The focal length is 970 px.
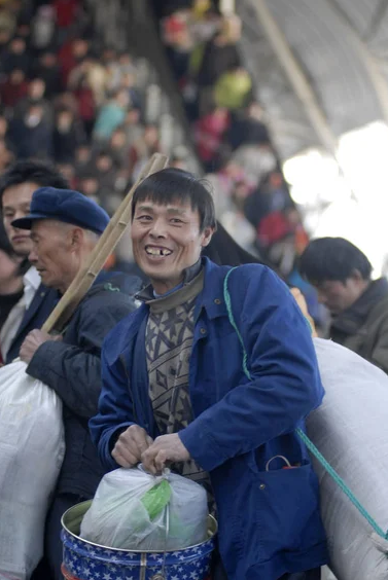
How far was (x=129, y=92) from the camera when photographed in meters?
14.7

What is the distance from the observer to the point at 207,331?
2670 mm

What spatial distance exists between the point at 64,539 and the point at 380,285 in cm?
248

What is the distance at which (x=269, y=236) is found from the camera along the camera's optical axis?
14415 millimetres

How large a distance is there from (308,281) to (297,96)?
21.2 m

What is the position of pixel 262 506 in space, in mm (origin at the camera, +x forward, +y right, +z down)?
(2544, 181, 569)

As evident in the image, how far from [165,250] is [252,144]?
522 inches

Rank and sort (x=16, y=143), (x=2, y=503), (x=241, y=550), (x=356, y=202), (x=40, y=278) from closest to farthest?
1. (x=241, y=550)
2. (x=2, y=503)
3. (x=40, y=278)
4. (x=16, y=143)
5. (x=356, y=202)

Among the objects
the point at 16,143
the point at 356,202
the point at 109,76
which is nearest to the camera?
the point at 16,143

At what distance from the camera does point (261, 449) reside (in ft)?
8.61

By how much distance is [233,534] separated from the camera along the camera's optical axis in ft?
8.42

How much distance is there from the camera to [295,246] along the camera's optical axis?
14.3 metres

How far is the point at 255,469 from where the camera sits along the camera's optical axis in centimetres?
257

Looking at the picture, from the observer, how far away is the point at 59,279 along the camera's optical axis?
11.7 ft

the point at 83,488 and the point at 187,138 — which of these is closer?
the point at 83,488

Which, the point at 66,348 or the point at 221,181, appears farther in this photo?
the point at 221,181

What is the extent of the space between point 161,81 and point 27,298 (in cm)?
1340

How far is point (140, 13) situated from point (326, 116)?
8142 mm

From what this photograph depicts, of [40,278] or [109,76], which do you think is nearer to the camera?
[40,278]

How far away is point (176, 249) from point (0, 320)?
1812mm

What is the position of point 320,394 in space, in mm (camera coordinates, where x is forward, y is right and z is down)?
(2601, 340, 280)

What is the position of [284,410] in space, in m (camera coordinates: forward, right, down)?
(2.48, 0.23, 0.31)

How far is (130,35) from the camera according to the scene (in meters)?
18.8
